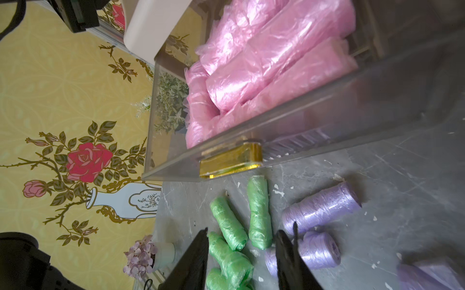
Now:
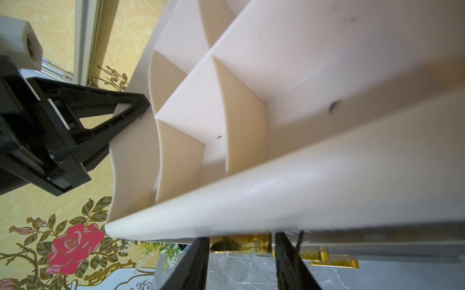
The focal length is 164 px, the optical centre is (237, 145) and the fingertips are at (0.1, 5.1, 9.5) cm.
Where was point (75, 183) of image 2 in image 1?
[88, 18]
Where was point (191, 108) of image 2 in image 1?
out of view
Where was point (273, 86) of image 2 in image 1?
out of view
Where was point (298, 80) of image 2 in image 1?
out of view
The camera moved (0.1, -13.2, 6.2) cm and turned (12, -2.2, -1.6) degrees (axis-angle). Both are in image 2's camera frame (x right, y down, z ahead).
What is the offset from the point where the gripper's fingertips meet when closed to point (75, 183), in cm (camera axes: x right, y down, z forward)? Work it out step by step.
Match in image 1: (88, 18)
Lens distortion: small, but non-square pixels can throw off triangulation
Depth ≈ 15.5 cm
Right of the camera ≈ -15.4 cm
Down from the camera ≈ 3.4 cm
Offset = (right, down, depth) - fingertips = (-15.4, 3.4, 15.5) - (0.1, 5.1, 9.5) = (-15.5, -1.7, 6.0) cm
Between the fingers? no
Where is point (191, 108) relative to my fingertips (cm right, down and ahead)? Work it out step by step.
Match in image 1: out of view, so can't triangulate
Depth ≈ 9.6 cm
Right of the camera ≈ -2.7 cm
Down from the camera ≈ -2.0 cm
Offset = (right, down, depth) - fingertips = (-2.7, -2.0, 9.6) - (0.1, 5.1, 9.5) = (-2.8, -7.1, 0.1) cm
Between the fingers? no
